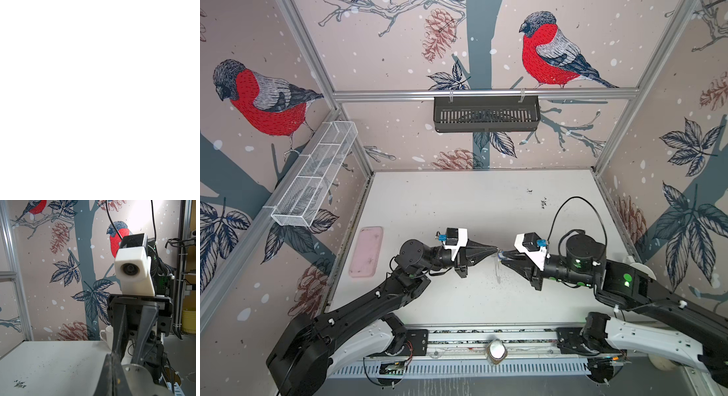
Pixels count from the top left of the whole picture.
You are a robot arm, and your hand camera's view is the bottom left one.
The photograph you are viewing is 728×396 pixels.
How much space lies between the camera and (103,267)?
65.5cm

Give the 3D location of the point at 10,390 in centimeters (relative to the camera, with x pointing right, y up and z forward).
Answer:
(-33.0, -33.1, 47.6)

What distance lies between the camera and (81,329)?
0.789m

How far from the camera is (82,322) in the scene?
772mm

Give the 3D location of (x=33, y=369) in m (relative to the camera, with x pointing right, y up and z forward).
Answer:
(-0.291, -0.309, 0.558)

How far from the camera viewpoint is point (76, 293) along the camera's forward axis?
2.386 feet

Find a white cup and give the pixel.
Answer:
(108, 335)

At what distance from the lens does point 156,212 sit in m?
0.556

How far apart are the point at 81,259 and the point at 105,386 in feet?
2.180

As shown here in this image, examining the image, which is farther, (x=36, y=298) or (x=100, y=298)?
(x=36, y=298)

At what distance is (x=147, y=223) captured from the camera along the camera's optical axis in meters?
0.568

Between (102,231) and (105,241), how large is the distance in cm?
5.3

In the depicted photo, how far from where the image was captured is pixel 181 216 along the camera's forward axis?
0.539m

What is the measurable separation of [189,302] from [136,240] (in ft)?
2.627

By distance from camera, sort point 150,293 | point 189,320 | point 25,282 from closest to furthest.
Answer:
point 150,293
point 189,320
point 25,282

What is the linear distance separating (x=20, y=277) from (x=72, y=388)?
676 millimetres

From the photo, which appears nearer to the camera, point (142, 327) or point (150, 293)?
point (142, 327)

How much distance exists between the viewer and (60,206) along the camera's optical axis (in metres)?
0.622
